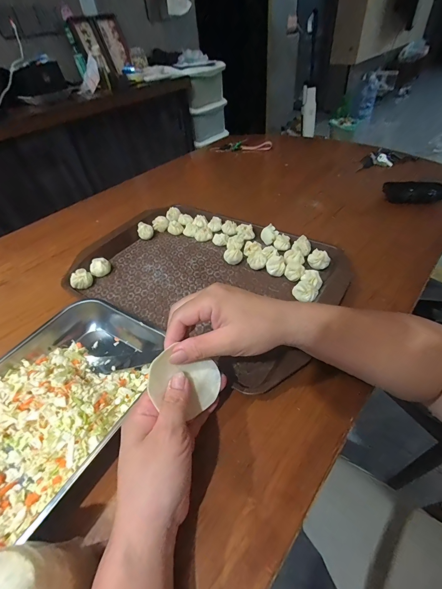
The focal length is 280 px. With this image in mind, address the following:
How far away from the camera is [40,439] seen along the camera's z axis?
0.287 metres

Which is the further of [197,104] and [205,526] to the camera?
[197,104]

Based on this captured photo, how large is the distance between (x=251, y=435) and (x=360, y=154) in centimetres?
84.4

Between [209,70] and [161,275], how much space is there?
5.696ft

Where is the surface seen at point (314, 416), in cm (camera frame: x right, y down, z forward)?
(9.9, 12.8, 29.5)

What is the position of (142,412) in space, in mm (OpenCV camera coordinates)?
(-64, 97, 231)

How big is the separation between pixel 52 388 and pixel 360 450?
1085 mm

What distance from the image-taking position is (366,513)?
0.491m

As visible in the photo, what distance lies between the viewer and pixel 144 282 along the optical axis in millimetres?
462

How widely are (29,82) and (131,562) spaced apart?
1.588 meters

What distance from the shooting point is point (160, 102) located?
1.556 meters

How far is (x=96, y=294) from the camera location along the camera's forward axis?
45.2 cm

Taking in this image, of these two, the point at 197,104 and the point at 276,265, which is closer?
the point at 276,265

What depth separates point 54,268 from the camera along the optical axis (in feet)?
1.691

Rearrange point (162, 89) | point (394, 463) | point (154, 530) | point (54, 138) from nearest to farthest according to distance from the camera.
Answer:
1. point (154, 530)
2. point (394, 463)
3. point (54, 138)
4. point (162, 89)

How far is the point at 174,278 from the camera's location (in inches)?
18.16

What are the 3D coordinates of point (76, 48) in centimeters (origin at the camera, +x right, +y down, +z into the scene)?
(-72.2, -123.1, 139.9)

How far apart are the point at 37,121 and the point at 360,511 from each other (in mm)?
1672

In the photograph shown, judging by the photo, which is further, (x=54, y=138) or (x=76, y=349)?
(x=54, y=138)

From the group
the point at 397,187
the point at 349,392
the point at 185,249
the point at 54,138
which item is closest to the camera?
the point at 349,392

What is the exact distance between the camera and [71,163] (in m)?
1.331

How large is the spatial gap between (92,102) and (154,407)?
154.1 cm

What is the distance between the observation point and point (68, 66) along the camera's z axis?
1409 mm
